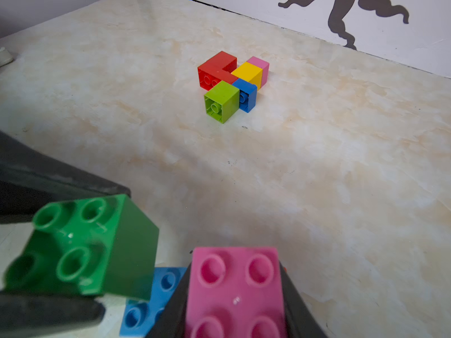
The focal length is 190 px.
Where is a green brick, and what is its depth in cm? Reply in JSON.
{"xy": [222, 96], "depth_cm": 24.9}
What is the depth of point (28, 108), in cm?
27.8
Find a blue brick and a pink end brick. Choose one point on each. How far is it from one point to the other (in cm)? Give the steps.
Blue brick: pixel (249, 88), depth ≈ 25.9 cm
Pink end brick: pixel (235, 298), depth ≈ 6.2 cm
Offset in the image plane ≈ 13.7 cm
Depth offset = 25.9 - 6.2 = 19.7 cm
Distance = √(offset in the image plane² + depth offset²) = √(13.7² + 19.7²) = 24.0 cm
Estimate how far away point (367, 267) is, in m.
0.174
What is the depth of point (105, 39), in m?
0.385
